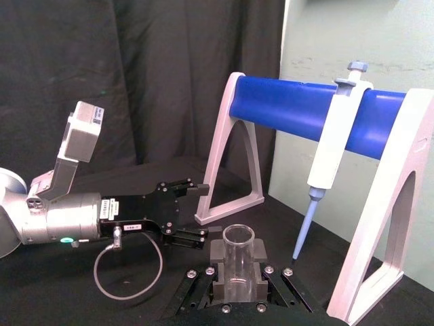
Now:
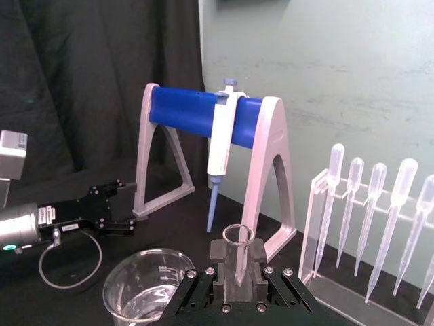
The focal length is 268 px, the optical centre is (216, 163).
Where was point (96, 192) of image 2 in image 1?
[164, 190]
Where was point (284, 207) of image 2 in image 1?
[395, 242]
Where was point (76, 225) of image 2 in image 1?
[140, 226]
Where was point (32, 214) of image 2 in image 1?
[94, 206]
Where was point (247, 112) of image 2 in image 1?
[377, 109]
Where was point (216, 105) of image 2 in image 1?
[335, 96]
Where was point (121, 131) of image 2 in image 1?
[187, 128]
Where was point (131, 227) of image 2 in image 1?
[202, 239]
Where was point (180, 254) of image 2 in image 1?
hidden
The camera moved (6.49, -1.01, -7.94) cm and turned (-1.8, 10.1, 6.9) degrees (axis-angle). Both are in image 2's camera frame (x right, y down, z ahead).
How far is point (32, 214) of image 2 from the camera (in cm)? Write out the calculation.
Match in image 1: (94, 206)
Lens distortion: small
With the camera's turn undone = (94, 206) rotated by (1.8, -10.1, -6.9) degrees = (39, 220)
Parallax in x = 39 − 32 = 7 px, too small to triangulate
Depth by eye ≈ 37.3 cm
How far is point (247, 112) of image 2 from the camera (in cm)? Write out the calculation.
Match in image 1: (377, 109)
Lens distortion: small
With the camera's turn undone = (377, 109) rotated by (1.8, -10.1, -6.9) degrees = (312, 90)
Parallax in x = 312 − 247 = 65 px
Pixels from centre = 312 − 216 = 96 px
Depth = (focal length × move right − pixels from centre × move ahead) ÷ parallax = (268 × 6.49 − 96 × (-7.94)) ÷ 65 = (1739.32 − (-762.24)) ÷ 65 = 2501.56 ÷ 65 = 38.5 cm
